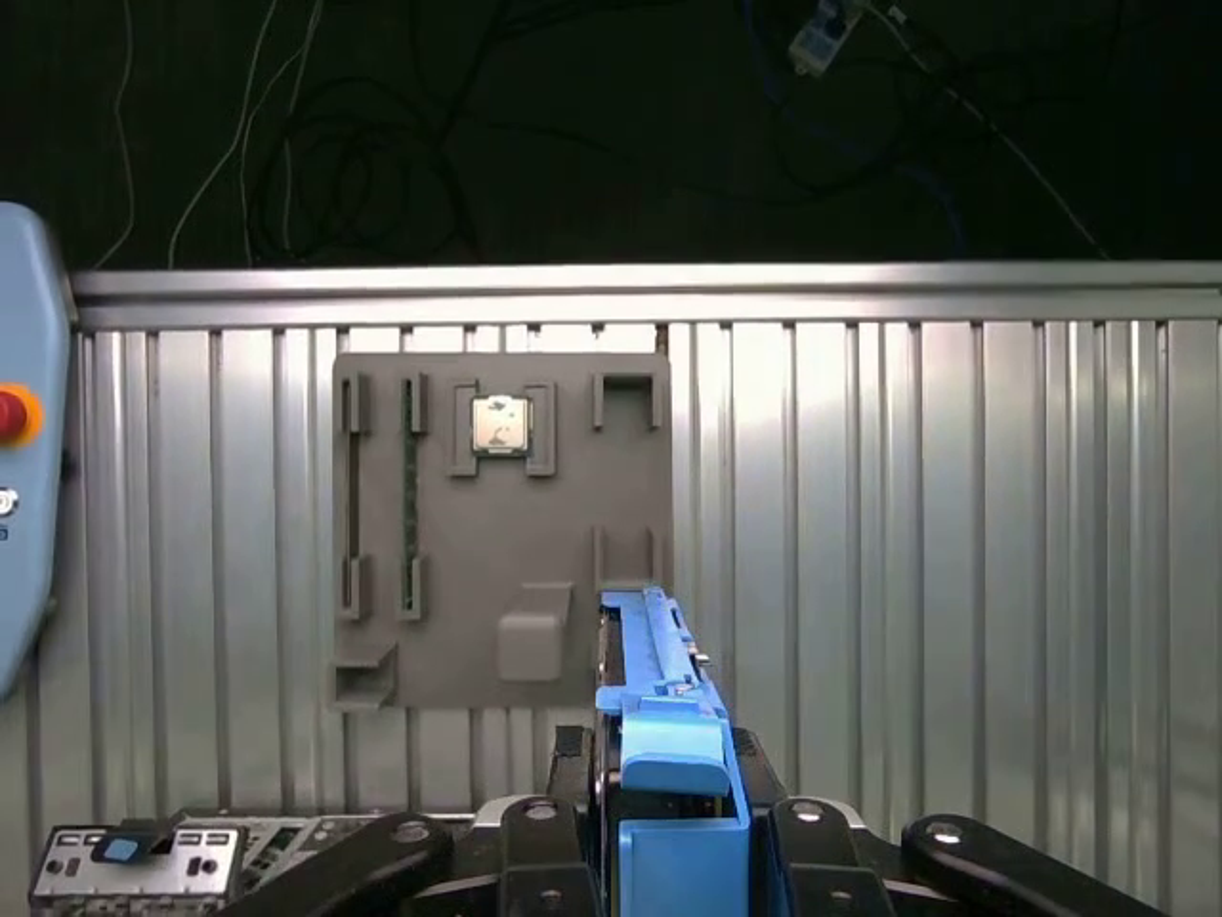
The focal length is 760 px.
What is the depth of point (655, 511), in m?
0.469
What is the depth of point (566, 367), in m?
0.465
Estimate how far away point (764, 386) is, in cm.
47.5
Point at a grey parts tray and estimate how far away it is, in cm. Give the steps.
Position in the image: (503, 478)
Endpoints: (502, 356), (502, 705)
Apparent size = 705 - 356 = 349 px
True size ≈ 21.6 cm
Distance from the camera = focal length · true size / apparent size = 760 · 21.6 / 349 = 47.0 cm
